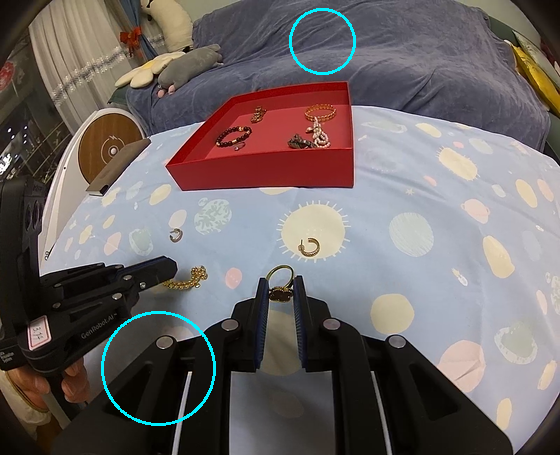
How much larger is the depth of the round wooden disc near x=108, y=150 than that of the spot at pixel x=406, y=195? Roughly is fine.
0.64 meters

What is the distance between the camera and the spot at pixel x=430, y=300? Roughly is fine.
0.13 meters

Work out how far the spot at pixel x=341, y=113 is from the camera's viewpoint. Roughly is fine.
0.33 meters

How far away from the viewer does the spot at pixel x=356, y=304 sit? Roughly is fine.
0.15 meters

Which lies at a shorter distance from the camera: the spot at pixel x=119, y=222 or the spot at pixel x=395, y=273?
the spot at pixel x=395, y=273

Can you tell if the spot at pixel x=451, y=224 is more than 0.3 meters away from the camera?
no

